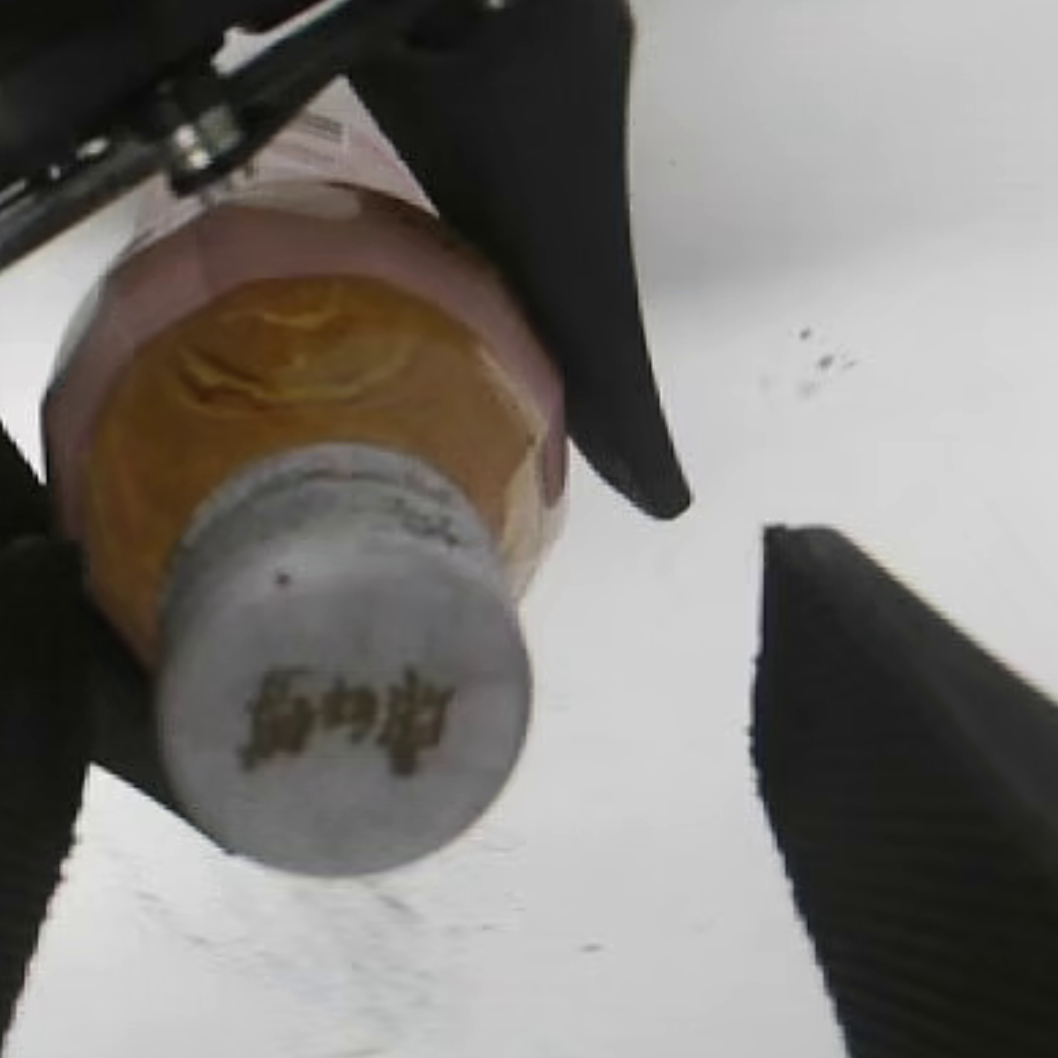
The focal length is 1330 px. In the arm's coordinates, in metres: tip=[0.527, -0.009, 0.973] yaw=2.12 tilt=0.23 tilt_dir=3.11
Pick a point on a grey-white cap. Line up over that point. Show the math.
Grey-white cap: pixel (344, 693)
Where the gripper would land: (432, 639)
Offset right in the image ≈ -0.009 m
Offset up in the image ≈ 0.005 m, ignoring height (the point only appears below the landing spot because of the viewpoint)
Image right, in the arm's axes = (cos(yaw), sin(yaw)) = (cos(2.12), sin(2.12)) = (-0.522, 0.853)
Image up, in the arm's axes = (-sin(yaw), cos(yaw)) = (-0.853, -0.522)
Move = offset right × image right + offset up × image up = -0.009 × (-0.522, 0.853) + 0.005 × (-0.853, -0.522) = (0.000, -0.010) m
Goal = tip + move = (0.527, -0.009) + (0.000, -0.010) = (0.527, -0.019) m
Distance to move = √(0.000² + (-0.010)²) = 0.010 m
Lined up before moving (within 0.02 m)? 0.010 < 0.02, so yes
